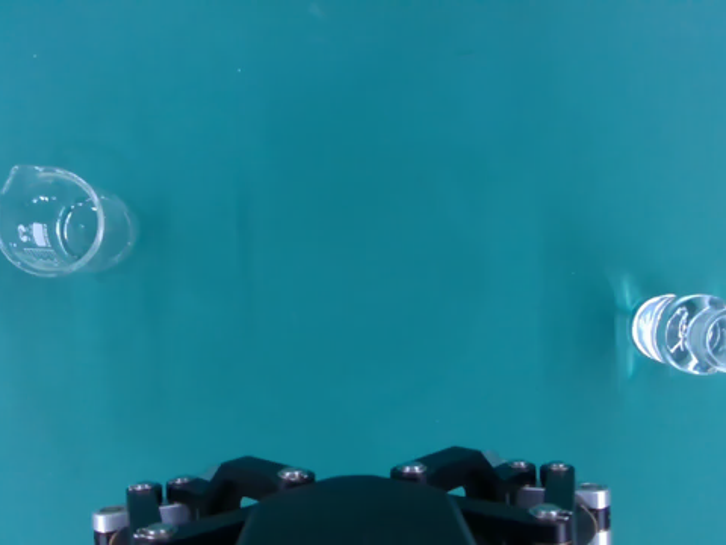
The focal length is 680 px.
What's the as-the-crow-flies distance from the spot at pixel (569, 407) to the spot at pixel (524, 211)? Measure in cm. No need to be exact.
13
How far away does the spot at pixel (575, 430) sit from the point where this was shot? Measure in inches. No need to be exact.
18
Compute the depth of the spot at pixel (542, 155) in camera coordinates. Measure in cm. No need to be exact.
45
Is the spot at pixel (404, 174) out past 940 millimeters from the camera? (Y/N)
N.
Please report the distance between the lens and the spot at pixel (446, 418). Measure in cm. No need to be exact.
45
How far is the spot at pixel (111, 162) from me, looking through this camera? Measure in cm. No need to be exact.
44
